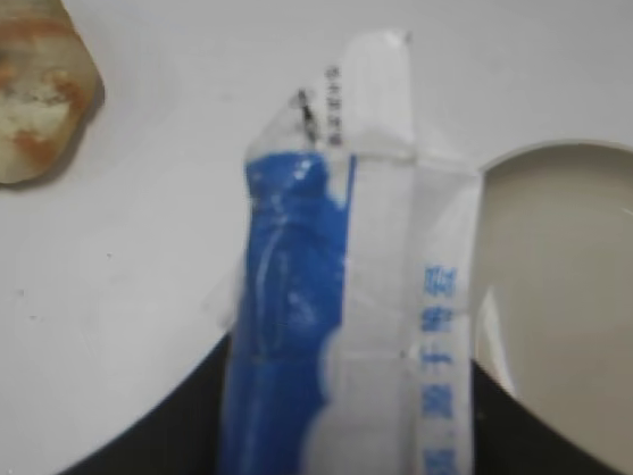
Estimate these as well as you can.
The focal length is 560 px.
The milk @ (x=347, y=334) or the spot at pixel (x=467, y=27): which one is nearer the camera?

milk @ (x=347, y=334)

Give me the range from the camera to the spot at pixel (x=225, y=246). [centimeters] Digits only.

24.6

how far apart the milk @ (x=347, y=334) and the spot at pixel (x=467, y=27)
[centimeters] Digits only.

29.3

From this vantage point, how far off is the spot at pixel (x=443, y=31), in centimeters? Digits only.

31.2

